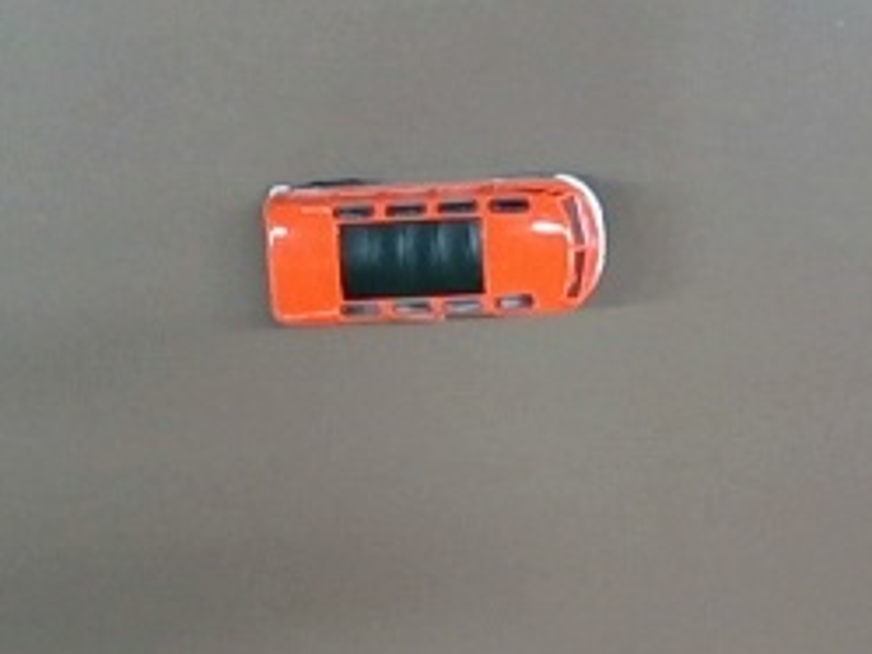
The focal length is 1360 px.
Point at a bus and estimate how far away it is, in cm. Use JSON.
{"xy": [432, 250], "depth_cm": 47.9}
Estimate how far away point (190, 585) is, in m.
0.55
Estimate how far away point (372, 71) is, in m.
0.52
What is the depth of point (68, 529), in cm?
54.8
